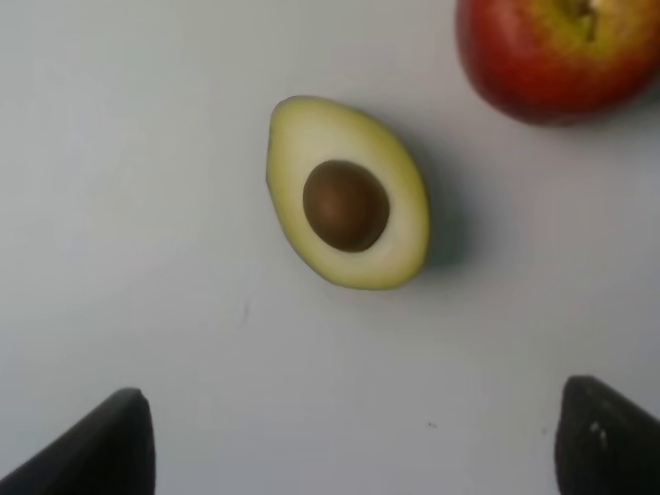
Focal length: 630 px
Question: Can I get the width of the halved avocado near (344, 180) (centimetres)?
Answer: Looks like 6.6 centimetres.

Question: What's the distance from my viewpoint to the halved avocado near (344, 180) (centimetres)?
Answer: Roughly 25.0 centimetres.

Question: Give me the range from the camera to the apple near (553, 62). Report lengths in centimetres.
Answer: Its depth is about 21.8 centimetres.

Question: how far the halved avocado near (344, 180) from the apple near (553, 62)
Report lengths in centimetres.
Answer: Just about 8.6 centimetres.

